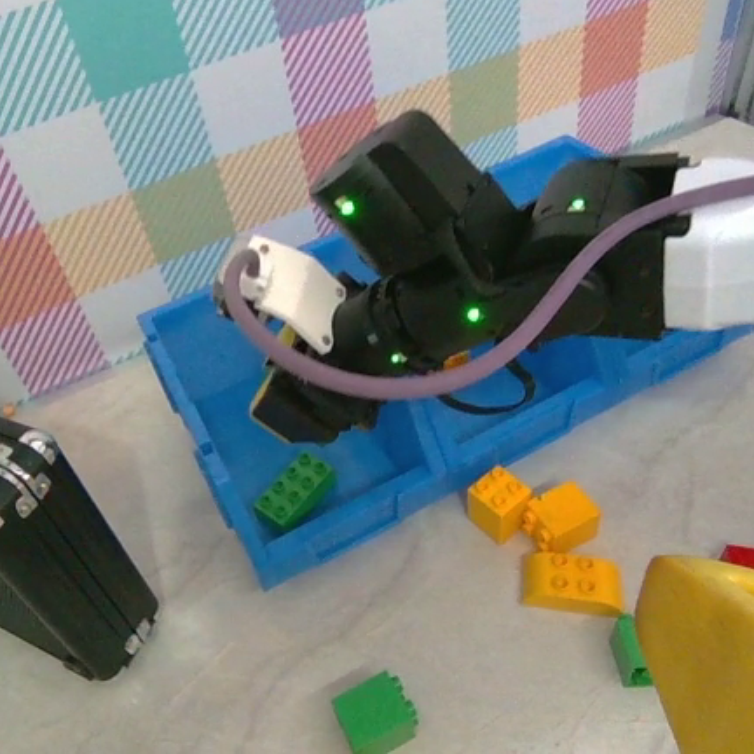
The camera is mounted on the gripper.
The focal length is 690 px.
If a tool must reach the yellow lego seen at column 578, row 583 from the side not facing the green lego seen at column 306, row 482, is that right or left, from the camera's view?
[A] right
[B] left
[A]
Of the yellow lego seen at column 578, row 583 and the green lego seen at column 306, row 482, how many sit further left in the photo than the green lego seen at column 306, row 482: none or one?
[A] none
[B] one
[A]
